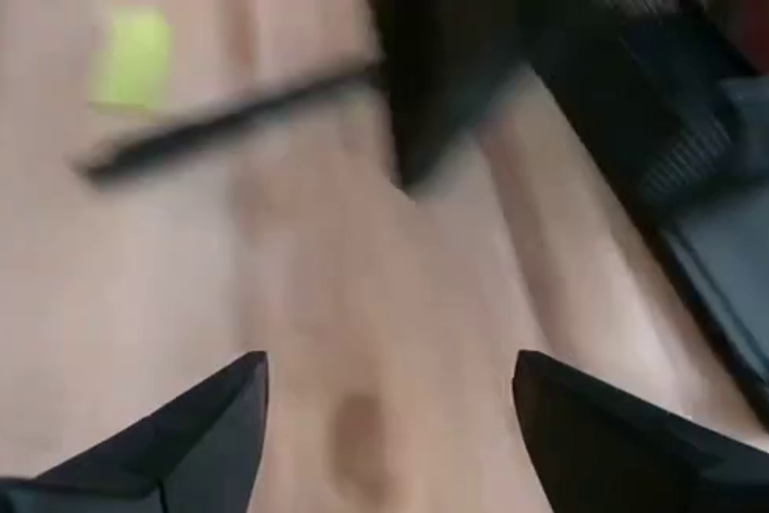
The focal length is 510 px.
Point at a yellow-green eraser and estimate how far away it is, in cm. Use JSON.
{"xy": [136, 57], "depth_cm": 19.7}
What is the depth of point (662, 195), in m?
0.198
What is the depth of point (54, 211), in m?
0.161
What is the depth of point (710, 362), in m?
0.172
